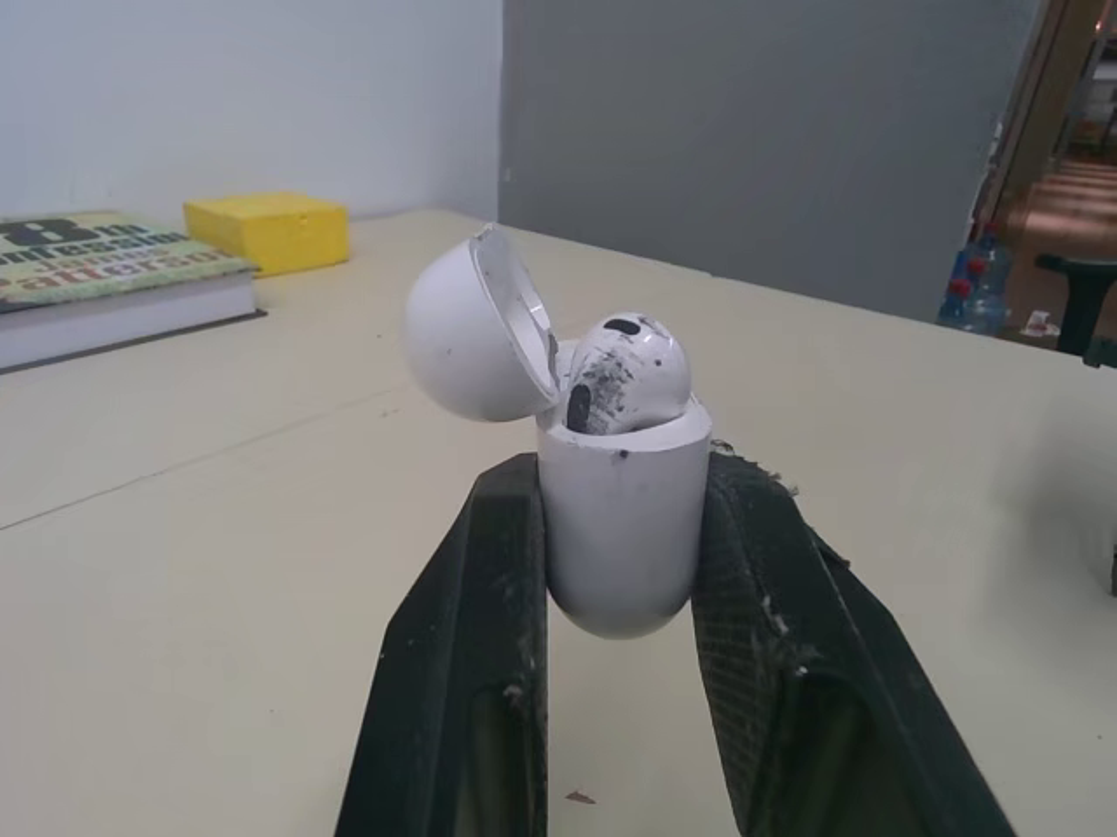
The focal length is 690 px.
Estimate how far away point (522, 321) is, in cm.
7.7
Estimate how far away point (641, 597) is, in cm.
7.7
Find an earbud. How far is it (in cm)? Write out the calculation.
Pixel: (630, 370)
Edge pixels: (571, 374), (690, 374)
Size in pixels = 690 - 571 = 119 px
Physical size ≈ 1.3 cm
Distance = focal length · physical size / size in pixels = 690 · 1.3 / 119 = 7.5 cm
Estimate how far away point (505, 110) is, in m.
0.855
